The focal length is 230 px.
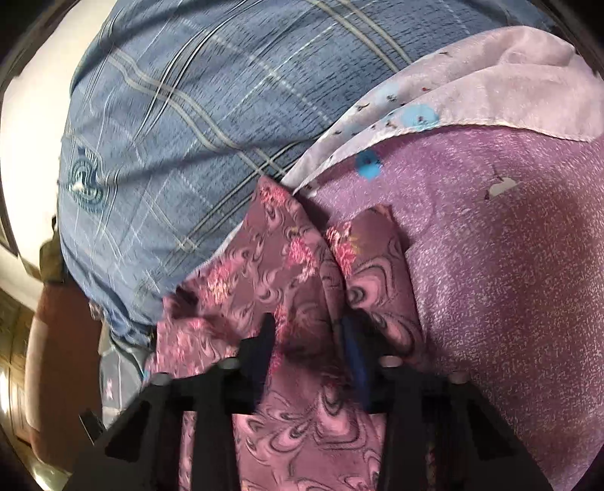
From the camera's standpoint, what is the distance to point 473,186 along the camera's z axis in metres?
0.078

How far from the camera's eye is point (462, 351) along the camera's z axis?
0.068 meters

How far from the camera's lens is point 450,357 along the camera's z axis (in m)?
0.071

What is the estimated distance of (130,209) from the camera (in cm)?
26.1

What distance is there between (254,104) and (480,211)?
17.8cm

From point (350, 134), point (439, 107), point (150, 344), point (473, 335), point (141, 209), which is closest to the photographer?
point (473, 335)

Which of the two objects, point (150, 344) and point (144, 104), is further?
point (150, 344)

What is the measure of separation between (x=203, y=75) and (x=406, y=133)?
17.5 centimetres

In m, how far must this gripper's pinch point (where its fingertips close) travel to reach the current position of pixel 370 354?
0.059

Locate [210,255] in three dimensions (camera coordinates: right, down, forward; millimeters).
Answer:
(-123, -4, 283)

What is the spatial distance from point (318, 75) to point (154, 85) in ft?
0.547

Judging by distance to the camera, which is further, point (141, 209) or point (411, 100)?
point (141, 209)

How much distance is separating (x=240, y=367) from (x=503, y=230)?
0.111m

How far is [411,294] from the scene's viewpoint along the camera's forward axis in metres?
0.094

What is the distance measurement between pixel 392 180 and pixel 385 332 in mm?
86

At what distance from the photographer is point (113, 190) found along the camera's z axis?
9.62 inches

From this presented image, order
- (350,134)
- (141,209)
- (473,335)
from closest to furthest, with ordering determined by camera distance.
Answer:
(473,335), (350,134), (141,209)

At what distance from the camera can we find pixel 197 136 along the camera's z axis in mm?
182

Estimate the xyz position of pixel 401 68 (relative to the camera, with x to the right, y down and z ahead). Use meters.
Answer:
(0.069, -0.135, 0.114)

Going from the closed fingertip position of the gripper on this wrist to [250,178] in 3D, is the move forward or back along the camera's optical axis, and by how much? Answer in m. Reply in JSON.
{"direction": "forward", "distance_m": 0.080}

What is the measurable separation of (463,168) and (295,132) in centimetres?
13.6

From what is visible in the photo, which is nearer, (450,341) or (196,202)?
(450,341)

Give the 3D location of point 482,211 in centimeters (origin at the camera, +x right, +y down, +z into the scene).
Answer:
(7.2, -1.9, 7.3)

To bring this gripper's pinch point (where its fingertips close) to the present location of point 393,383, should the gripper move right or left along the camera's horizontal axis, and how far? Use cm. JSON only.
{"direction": "right", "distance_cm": 2.6}

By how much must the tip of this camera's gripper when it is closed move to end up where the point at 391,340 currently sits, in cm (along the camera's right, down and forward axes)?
(3.3, -0.4, -4.6)

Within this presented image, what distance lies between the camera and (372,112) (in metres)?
0.136

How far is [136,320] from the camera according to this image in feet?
1.541
